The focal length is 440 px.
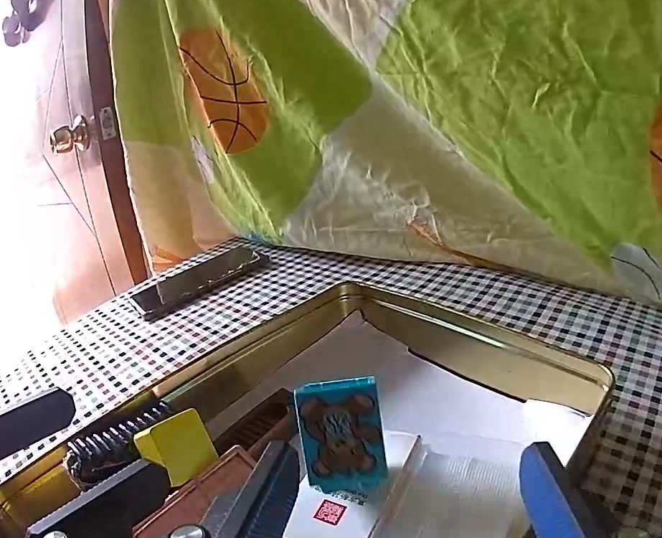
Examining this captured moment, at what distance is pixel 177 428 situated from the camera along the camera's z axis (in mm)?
184

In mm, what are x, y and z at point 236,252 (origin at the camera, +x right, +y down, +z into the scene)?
(-118, -23, 540)

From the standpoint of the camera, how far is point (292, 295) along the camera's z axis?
1.390ft

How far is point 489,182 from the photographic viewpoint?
14.07 inches

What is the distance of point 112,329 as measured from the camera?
419 mm

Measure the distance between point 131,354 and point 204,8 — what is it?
0.390 metres

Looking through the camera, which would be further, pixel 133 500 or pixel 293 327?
pixel 293 327

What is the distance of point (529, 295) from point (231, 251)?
1.174 ft

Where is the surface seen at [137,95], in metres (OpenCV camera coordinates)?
(-0.288, -0.257, 0.566)

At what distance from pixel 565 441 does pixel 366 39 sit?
35.6 centimetres

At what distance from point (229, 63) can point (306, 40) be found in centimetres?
10.8

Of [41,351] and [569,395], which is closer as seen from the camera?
[569,395]

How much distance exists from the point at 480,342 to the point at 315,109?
11.56 inches

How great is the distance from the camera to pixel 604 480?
0.175m

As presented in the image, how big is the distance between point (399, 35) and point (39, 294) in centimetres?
119.9

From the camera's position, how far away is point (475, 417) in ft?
0.758

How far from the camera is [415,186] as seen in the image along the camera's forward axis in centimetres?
40.6

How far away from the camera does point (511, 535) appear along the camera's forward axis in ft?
0.456

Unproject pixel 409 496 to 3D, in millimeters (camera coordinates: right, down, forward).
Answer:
(32, 96, 168)

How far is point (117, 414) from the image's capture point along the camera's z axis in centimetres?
21.0

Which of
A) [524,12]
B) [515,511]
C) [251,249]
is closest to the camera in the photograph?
[515,511]

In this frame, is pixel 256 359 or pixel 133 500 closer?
pixel 133 500

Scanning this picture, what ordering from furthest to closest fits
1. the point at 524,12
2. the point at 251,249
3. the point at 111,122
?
the point at 111,122 > the point at 251,249 > the point at 524,12
